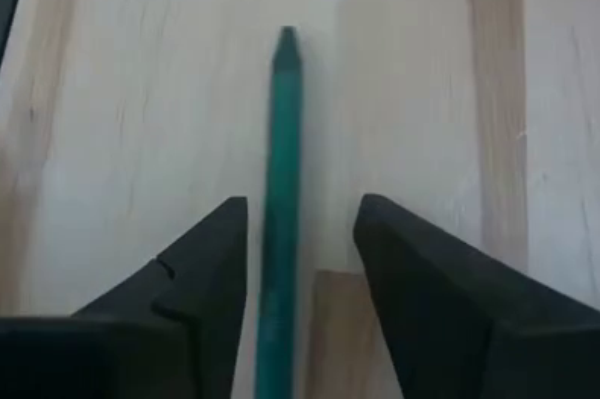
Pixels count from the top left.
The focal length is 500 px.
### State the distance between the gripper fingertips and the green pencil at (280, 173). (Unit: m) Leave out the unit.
0.014

